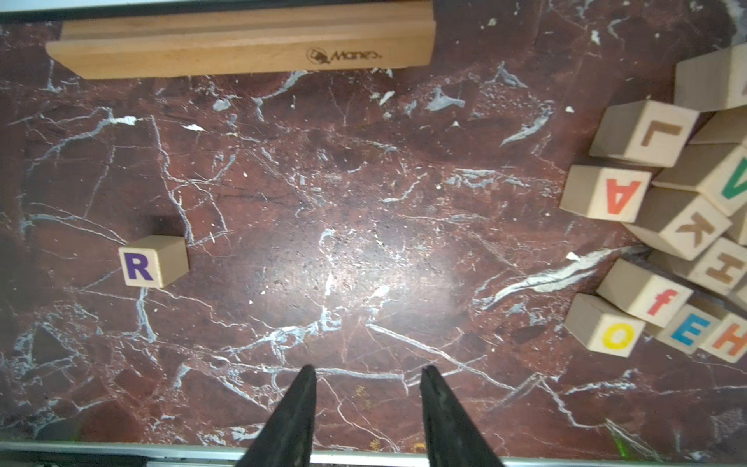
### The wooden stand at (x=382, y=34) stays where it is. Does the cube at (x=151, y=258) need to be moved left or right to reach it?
Right.

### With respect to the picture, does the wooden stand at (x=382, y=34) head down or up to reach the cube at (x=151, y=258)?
Down.

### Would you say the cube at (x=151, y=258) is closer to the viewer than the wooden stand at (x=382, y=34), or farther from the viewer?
Farther.

